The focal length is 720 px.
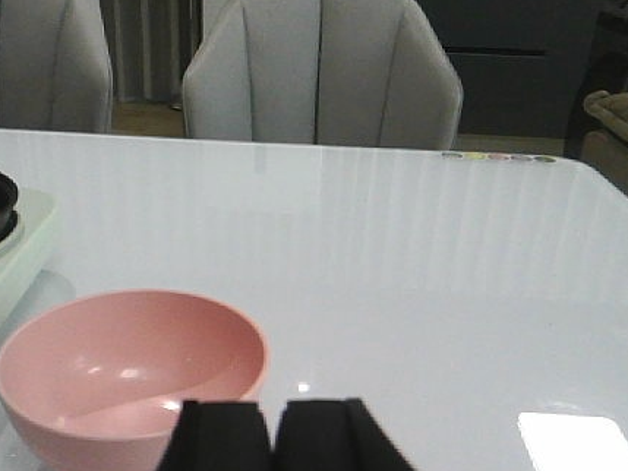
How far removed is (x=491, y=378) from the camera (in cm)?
46.5

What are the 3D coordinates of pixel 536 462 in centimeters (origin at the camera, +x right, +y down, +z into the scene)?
(11.9, 12.2, 39.6)

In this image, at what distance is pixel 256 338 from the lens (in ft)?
1.231

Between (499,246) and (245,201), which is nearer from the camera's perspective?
(499,246)

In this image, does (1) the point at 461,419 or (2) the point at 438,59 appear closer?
(1) the point at 461,419

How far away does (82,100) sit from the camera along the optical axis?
1250 mm

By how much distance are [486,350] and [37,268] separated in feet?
1.016

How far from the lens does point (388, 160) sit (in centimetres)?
86.1

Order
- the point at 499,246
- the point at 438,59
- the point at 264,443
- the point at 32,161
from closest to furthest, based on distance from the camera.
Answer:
the point at 264,443
the point at 499,246
the point at 32,161
the point at 438,59

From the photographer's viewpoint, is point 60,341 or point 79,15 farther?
point 79,15

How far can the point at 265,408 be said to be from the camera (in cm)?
41.6

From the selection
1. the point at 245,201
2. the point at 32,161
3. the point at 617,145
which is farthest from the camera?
the point at 617,145

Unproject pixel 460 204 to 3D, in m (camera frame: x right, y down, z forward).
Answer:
(0.147, -0.031, 0.744)

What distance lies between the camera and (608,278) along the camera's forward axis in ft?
1.991

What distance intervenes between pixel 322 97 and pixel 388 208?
0.680 meters

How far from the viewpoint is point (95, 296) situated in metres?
0.398

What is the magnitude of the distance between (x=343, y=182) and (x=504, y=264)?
22.1cm

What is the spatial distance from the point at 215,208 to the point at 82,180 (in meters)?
0.154

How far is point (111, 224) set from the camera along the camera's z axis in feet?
2.090

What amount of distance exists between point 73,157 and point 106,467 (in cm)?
54.9

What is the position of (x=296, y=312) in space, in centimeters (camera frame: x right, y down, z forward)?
(-1.3, 5.6, 52.2)

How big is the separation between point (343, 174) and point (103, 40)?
0.668m

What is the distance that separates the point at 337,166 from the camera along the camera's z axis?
2.708 feet
